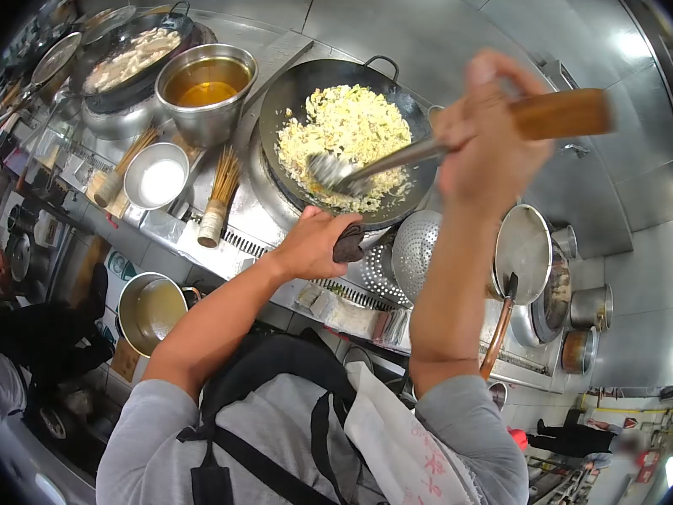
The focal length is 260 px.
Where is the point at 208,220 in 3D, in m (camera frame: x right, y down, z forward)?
(-0.284, -0.073, 0.525)

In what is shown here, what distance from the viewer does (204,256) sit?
551 mm

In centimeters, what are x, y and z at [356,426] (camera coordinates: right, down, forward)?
(1.6, 14.6, 18.2)

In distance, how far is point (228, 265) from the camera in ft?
1.861

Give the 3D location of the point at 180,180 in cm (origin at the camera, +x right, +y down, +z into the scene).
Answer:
(-37.3, -17.3, 52.0)

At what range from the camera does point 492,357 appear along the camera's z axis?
534 millimetres

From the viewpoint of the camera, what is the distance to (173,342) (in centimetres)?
26.9

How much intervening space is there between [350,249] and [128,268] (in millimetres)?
1410

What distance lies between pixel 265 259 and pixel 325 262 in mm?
94

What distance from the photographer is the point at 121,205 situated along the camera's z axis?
0.491 meters

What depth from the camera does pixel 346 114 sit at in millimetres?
623

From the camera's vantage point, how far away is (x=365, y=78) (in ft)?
1.976

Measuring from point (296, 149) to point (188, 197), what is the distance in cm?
33.3

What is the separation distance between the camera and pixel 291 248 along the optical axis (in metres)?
0.391

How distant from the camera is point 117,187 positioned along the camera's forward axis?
1.535ft

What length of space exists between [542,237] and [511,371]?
53.7 centimetres

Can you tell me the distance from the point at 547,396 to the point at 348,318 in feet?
9.701
